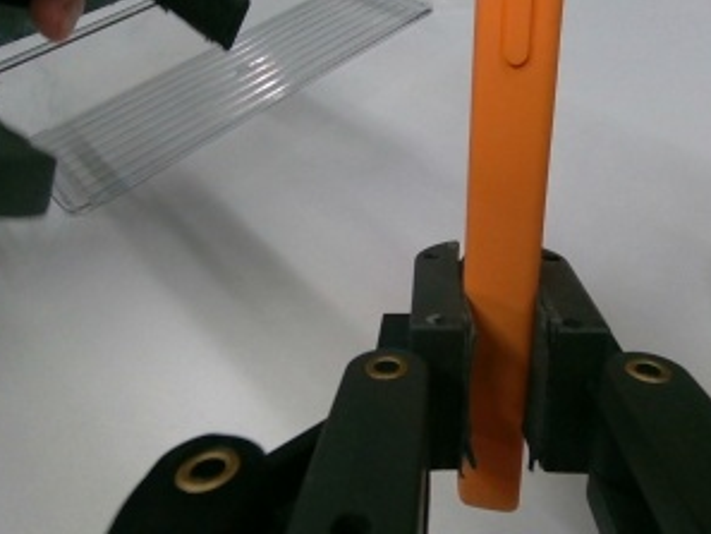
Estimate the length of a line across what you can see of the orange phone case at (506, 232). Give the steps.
Physical size ≈ 1.2 cm
Endpoints: (468, 229), (542, 236)
Size in pixels = √((542 − 468)² + (236 − 229)²) = 74 px
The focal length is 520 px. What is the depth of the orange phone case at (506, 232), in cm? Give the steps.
Distance from the camera = focal length × physical size ÷ size in pixels = 520 × 1.2 ÷ 74 = 8.4 cm
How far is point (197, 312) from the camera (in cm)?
20.0
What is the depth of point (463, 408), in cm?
7.8
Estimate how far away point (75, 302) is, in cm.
21.3
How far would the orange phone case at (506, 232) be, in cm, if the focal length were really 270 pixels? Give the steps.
Distance from the camera = focal length × physical size ÷ size in pixels = 270 × 1.2 ÷ 74 = 4.4 cm
